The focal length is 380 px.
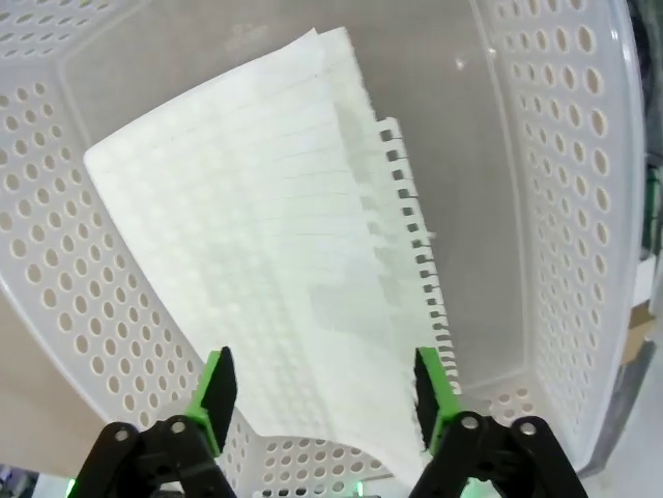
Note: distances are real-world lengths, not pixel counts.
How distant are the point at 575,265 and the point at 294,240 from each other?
120 millimetres

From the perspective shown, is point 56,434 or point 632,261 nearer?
point 632,261

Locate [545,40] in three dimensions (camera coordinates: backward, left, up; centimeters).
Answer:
(-9.2, -6.7, 6.8)

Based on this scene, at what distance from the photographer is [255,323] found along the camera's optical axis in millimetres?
194

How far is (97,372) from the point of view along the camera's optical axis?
0.135m

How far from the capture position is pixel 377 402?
22.3 centimetres

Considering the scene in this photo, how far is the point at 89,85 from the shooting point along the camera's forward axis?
0.134 meters

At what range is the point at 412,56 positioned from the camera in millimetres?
130

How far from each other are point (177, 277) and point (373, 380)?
12.4 cm

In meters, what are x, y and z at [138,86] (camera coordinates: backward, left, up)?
(-0.136, 0.084, 0.073)

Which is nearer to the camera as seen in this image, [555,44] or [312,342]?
[555,44]

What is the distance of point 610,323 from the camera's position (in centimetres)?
10.7

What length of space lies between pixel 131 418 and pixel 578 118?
0.692 ft

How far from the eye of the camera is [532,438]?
0.081m

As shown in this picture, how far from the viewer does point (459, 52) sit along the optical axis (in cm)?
12.9

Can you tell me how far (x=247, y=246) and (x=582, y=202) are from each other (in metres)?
0.141

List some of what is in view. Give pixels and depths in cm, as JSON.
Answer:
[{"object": "white perforated basket", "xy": [549, 157], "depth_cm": 12.2}]

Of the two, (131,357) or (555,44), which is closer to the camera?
(555,44)
